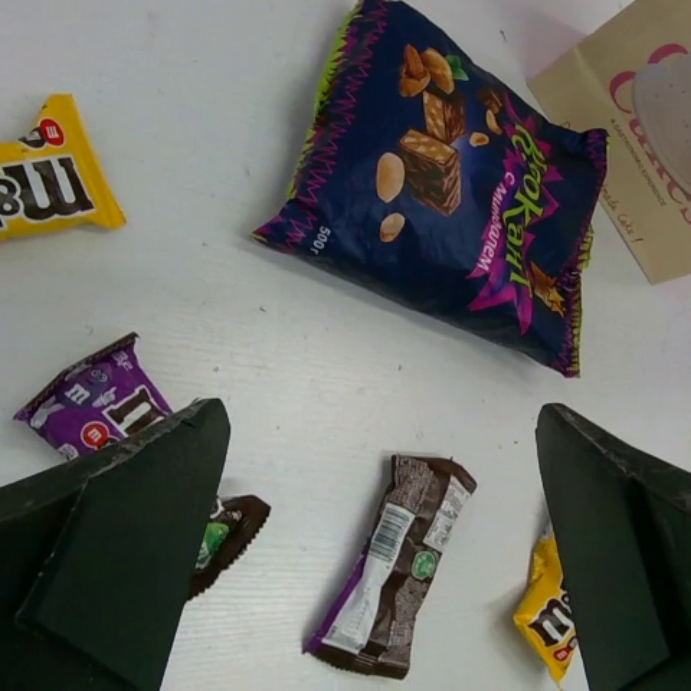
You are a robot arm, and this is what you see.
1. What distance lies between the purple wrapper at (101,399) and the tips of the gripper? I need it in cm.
Approximately 16.7 cm.
